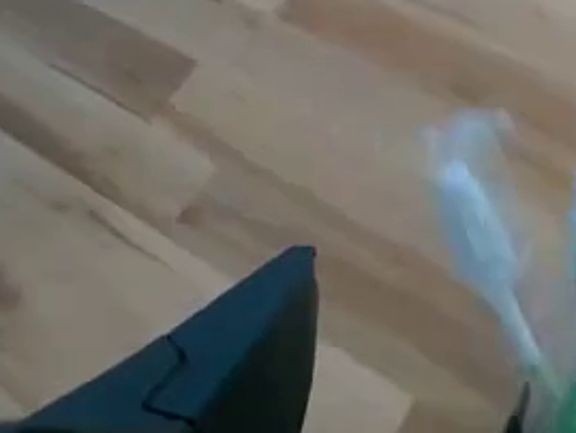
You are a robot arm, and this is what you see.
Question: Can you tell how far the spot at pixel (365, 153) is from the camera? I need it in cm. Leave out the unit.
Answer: 33.6

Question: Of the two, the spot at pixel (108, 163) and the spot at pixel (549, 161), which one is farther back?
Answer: spot at pixel (108, 163)

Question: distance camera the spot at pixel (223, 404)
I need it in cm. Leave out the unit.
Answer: 6.7

